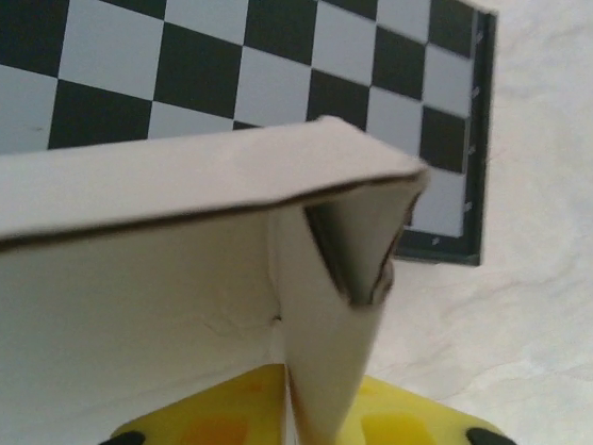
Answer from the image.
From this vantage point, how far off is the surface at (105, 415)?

7.3 in

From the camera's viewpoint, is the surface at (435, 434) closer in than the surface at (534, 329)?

yes

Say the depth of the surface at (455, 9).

11.0 in

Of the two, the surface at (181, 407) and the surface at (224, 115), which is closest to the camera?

the surface at (181, 407)

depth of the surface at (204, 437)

2.7 in

